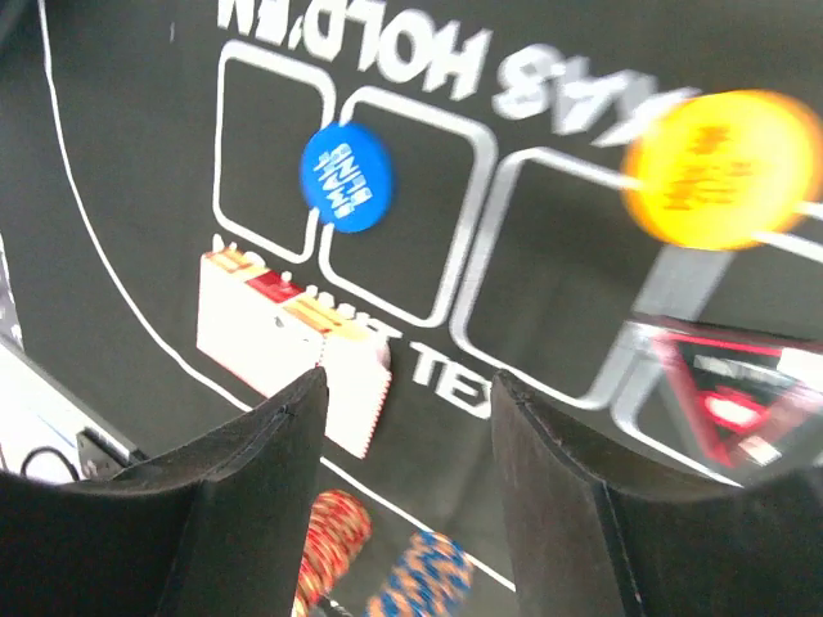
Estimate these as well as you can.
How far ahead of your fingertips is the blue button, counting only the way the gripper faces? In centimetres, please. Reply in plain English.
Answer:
About 11 centimetres along the axis.
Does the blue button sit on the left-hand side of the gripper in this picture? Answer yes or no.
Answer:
yes
